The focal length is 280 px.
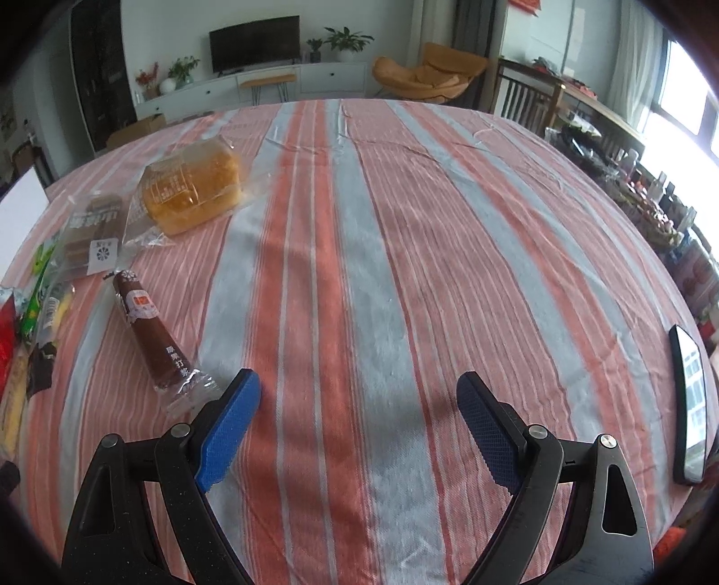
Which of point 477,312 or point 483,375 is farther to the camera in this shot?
point 477,312

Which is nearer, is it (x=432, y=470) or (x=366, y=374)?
(x=432, y=470)

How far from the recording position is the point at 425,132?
0.333 meters

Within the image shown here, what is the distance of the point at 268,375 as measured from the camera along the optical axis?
0.414ft

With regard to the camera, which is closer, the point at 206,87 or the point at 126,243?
the point at 126,243

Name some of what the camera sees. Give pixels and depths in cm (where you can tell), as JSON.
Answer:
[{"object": "bread", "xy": [188, 193], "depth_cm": 15.2}, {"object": "brown sausage stick", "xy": [150, 328], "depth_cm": 11.9}, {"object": "phone", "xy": [690, 400]}]

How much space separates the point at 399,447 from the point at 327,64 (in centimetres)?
292.1

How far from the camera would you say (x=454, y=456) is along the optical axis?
0.341 ft

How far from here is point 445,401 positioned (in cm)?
12.1

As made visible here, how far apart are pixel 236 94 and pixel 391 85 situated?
1.583m

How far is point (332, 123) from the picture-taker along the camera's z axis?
0.340 metres

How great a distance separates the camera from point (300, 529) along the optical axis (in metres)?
0.083

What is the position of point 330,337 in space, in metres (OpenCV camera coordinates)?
(-0.013, 0.020, 0.140)

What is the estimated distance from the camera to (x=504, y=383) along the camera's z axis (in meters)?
0.126

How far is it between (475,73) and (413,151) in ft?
7.290

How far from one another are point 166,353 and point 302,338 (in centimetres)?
7.2

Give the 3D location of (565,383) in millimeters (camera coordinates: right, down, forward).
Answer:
(123, 50, 123)

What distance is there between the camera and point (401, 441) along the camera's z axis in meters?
0.109
